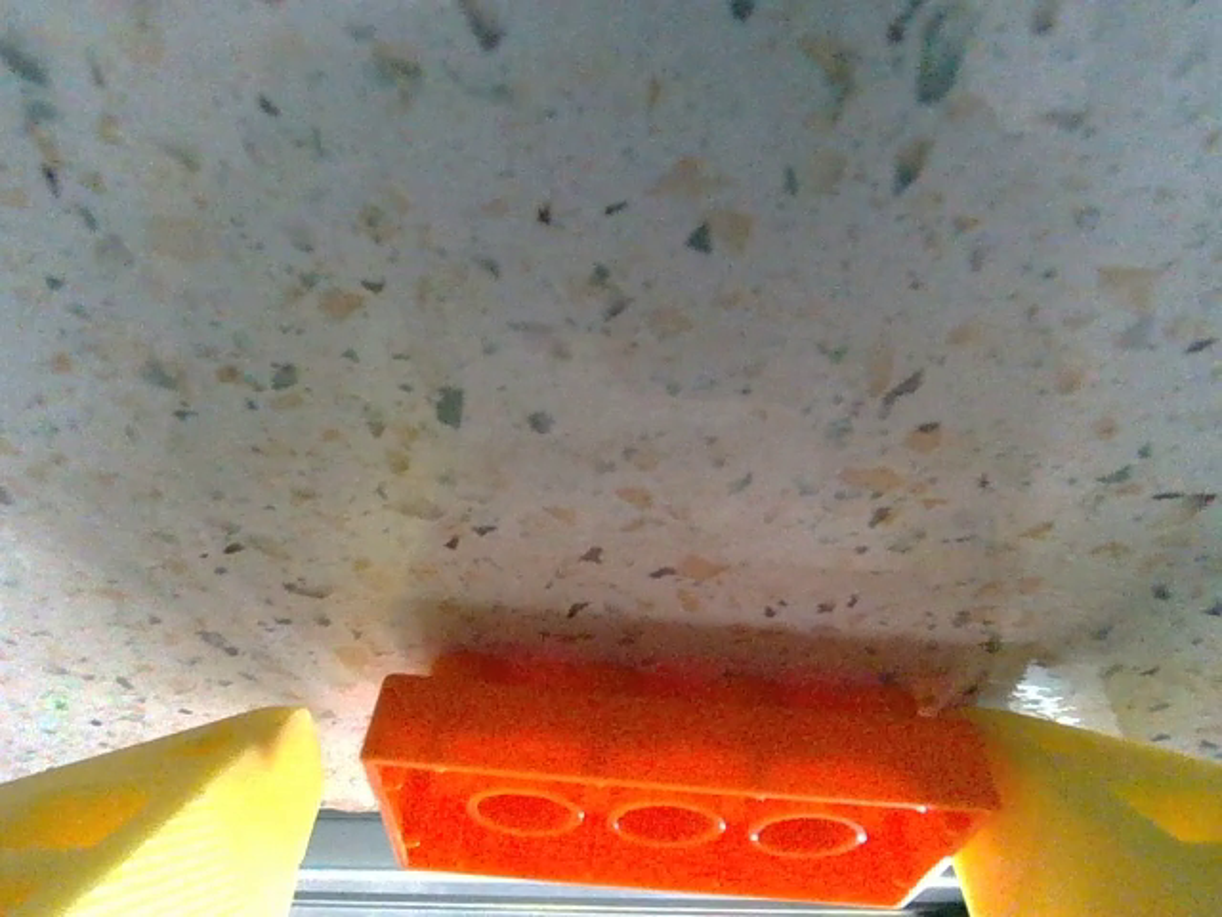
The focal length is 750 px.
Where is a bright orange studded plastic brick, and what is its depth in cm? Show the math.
Location: (531, 768)
Edges: (363, 755), (995, 805)
Span in pixels = √((995 - 363)² + (805 - 755)²) = 634 px
Real span ≈ 6.3 cm
Depth = focal length × real span / span in pixels = 750 × 6.3 / 634 = 7.5 cm
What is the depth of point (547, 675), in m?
0.09
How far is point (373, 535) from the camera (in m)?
0.07
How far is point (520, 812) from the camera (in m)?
0.09
